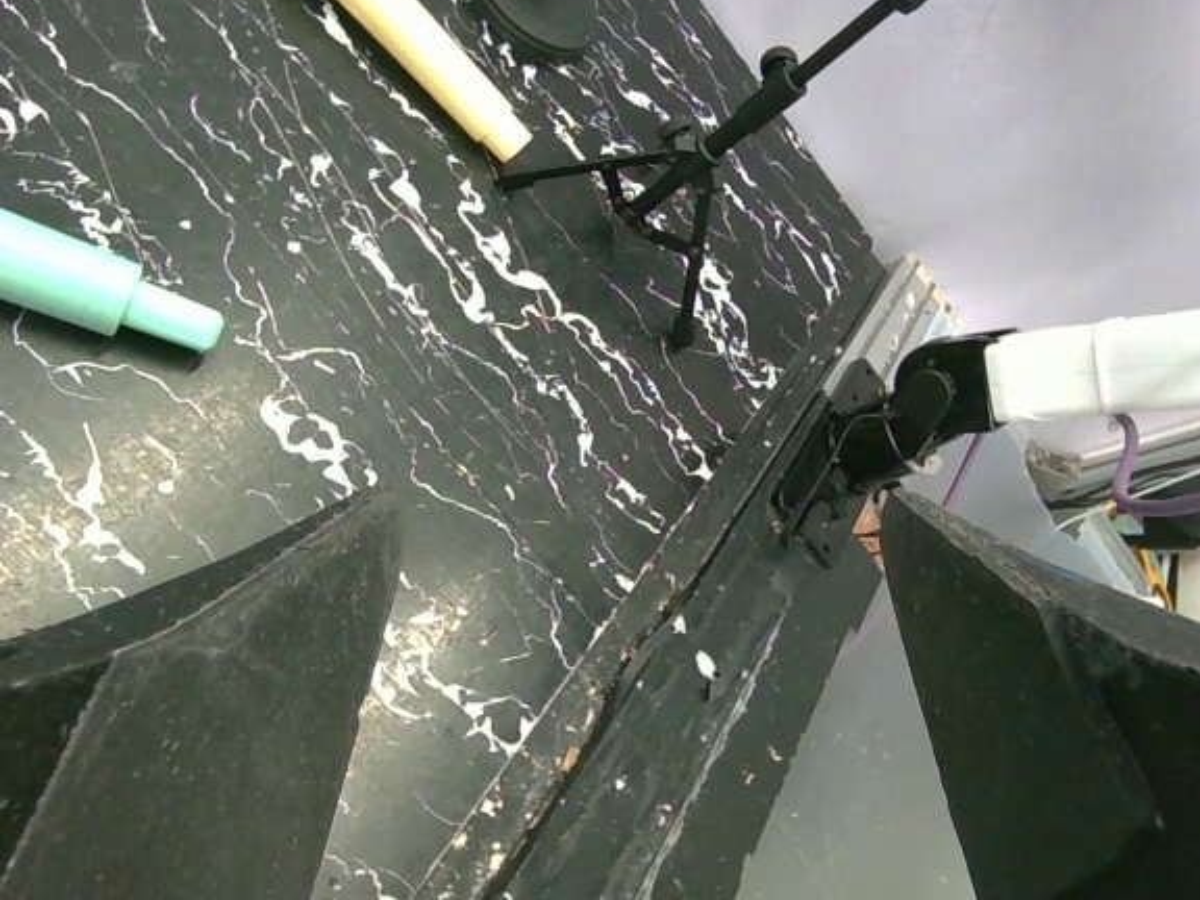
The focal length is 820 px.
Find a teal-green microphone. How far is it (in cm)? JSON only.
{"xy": [57, 276], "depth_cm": 30.9}
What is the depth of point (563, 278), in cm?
51.9
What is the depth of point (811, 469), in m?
0.60
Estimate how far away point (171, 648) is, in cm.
7.8
